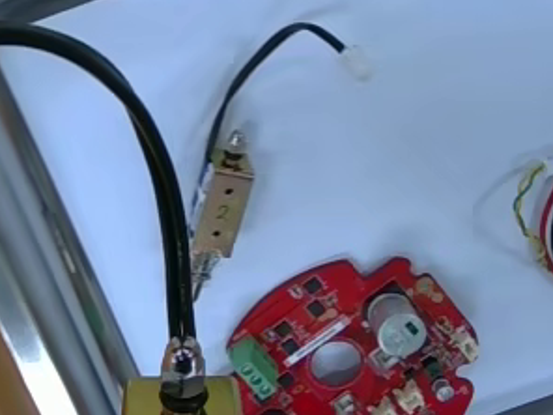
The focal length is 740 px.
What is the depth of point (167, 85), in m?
0.221
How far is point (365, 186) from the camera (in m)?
0.243
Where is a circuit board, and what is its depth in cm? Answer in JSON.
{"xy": [380, 374], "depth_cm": 26.1}
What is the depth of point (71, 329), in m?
0.234
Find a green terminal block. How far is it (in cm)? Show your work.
Location: (245, 357)
Edges: (235, 344), (275, 391)
Size in pixels = sqrt((275 - 235)^2 + (391 - 344)^2) = 62 px
Real size: about 2.0 cm
Distance = focal length * real size / size in pixels = 740 * 2.0 / 62 = 23.9 cm
